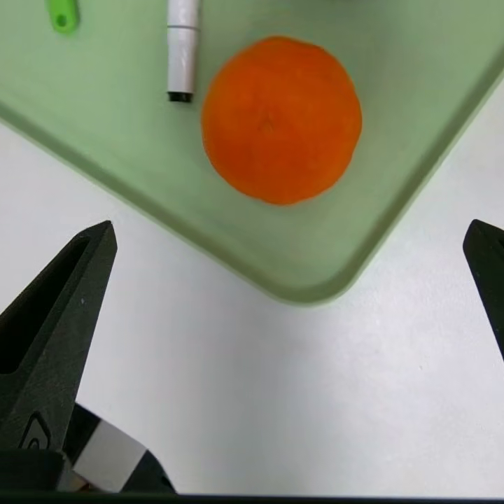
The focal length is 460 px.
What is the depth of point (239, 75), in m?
0.18
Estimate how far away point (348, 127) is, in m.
0.19
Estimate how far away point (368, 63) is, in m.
0.24
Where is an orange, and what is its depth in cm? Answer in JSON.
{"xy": [281, 109], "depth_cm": 17.9}
